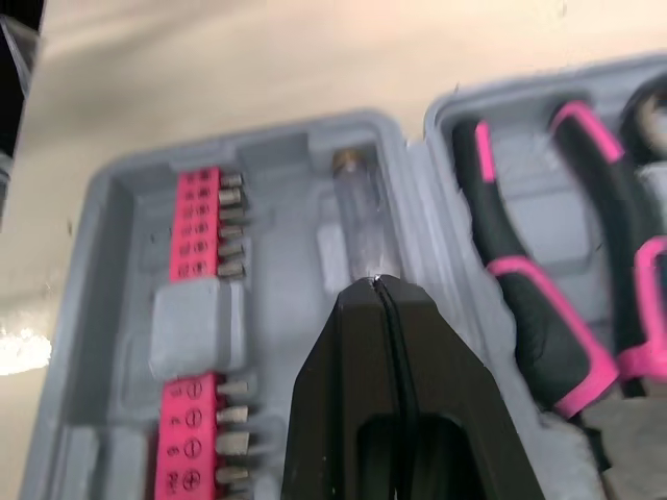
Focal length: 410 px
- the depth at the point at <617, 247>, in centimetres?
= 12.3
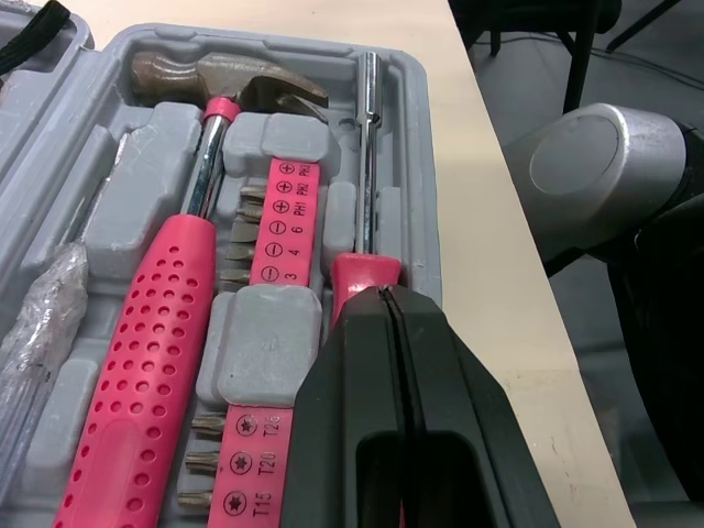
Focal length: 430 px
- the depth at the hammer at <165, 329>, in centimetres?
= 10.6
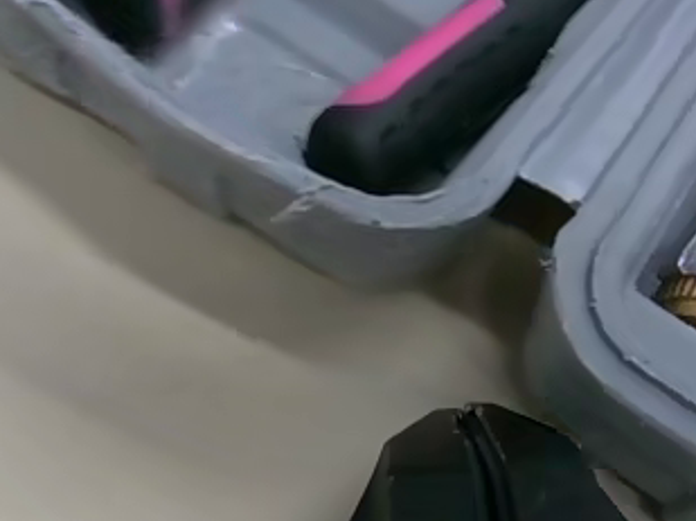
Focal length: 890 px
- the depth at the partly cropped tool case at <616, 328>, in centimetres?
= 9.2
